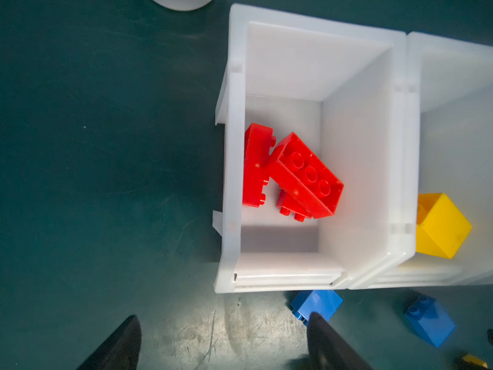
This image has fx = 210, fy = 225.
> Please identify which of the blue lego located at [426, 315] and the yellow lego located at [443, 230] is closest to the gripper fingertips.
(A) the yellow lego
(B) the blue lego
A
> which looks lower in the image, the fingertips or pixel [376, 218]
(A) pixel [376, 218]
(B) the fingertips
B
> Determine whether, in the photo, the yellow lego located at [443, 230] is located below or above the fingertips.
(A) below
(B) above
B
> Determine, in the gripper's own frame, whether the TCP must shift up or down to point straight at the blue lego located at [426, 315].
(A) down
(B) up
A
